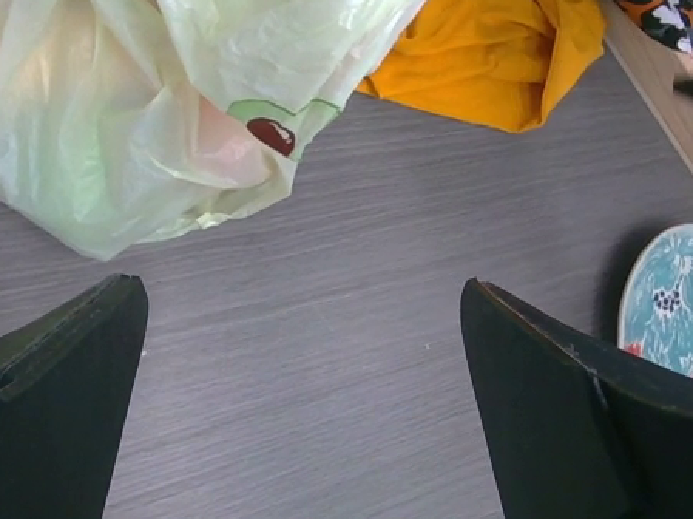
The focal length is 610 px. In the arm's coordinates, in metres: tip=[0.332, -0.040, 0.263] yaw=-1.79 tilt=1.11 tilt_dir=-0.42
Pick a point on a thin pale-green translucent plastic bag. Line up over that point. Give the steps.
Thin pale-green translucent plastic bag: pixel (128, 39)
Where the gripper would land: (150, 313)
Offset right in the image ~ -0.035 m
Offset up in the image ~ 0.114 m
Image right, in the arm's axes = (cos(yaw), sin(yaw)) = (cos(-1.79), sin(-1.79)) = (-0.217, -0.976)
Image up, in the arm's axes = (-sin(yaw), cos(yaw)) = (0.976, -0.217)
Move = offset right * image right + offset up * image up = -0.035 * (-0.217, -0.976) + 0.114 * (0.976, -0.217) = (0.119, 0.009) m
Target = tip + move = (0.332, -0.040) + (0.119, 0.009) = (0.451, -0.031) m
Distance to move = sqrt(0.119**2 + 0.009**2) = 0.119 m
Lined up already (within 0.02 m)? 0.119 >= 0.02, so no
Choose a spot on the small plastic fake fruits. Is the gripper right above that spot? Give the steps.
Small plastic fake fruits: pixel (209, 147)
Where the gripper would land: (150, 313)
Offset right in the image ~ 0.012 m
Offset up in the image ~ 0.083 m
Image right, in the arm's axes = (cos(yaw), sin(yaw)) = (cos(-1.79), sin(-1.79)) = (-0.217, -0.976)
Image up, in the arm's axes = (-sin(yaw), cos(yaw)) = (0.976, -0.217)
Move = offset right * image right + offset up * image up = 0.012 * (-0.217, -0.976) + 0.083 * (0.976, -0.217) = (0.078, -0.030) m
Target = tip + move = (0.332, -0.040) + (0.078, -0.030) = (0.410, -0.070) m
Distance to move = sqrt(0.078**2 + (-0.030)**2) = 0.084 m
Lined up (within 0.02 m)? 0.084 >= 0.02, so no
